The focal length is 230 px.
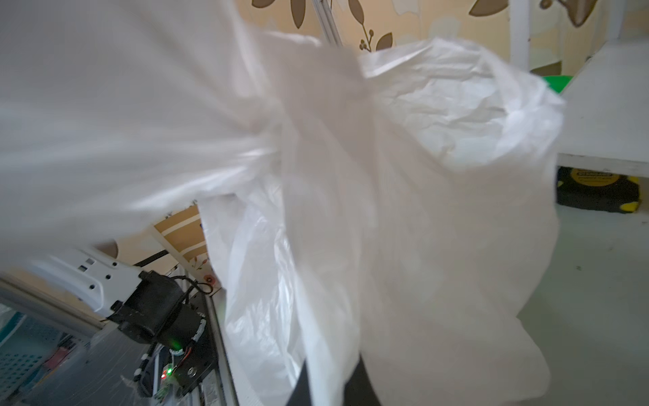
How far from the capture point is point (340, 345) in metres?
0.075

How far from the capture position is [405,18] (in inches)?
22.58

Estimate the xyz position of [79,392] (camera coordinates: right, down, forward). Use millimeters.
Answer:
(-519, 373, 467)

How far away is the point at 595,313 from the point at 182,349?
57.1 centimetres

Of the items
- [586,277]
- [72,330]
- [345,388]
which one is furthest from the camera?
[72,330]

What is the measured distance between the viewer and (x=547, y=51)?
0.425 metres

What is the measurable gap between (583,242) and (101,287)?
627mm

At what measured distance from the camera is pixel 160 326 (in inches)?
14.31

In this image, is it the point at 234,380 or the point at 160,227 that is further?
the point at 160,227

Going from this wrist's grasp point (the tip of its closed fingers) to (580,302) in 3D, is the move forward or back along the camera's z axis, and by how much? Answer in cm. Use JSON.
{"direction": "forward", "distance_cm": 14.0}

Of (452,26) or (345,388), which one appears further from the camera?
(452,26)

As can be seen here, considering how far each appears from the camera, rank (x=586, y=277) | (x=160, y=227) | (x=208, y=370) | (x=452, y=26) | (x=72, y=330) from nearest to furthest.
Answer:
(x=586, y=277), (x=208, y=370), (x=160, y=227), (x=452, y=26), (x=72, y=330)

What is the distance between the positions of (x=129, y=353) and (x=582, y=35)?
102.6 cm

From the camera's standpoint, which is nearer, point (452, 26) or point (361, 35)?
point (452, 26)

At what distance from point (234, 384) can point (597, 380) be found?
41.6 cm

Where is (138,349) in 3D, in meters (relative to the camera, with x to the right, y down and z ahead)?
(-0.411, 0.299, 0.478)

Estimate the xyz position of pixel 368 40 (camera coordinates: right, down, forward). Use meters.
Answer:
(0.109, -0.445, 0.691)

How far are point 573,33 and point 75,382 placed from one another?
1.164 m

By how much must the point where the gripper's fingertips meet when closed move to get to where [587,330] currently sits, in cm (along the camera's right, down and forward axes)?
(24.6, 7.0, 12.4)

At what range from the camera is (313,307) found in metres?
0.085

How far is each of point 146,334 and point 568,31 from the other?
0.840 m

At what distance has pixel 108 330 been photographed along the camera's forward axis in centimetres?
58.1

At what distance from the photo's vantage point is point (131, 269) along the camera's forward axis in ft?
1.146

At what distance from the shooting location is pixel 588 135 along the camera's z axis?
17.1cm

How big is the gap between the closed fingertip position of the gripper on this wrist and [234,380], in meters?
0.357

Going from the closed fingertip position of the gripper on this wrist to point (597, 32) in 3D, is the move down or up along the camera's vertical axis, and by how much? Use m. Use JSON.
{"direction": "up", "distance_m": 0.302}

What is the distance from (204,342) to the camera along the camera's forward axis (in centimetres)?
40.7
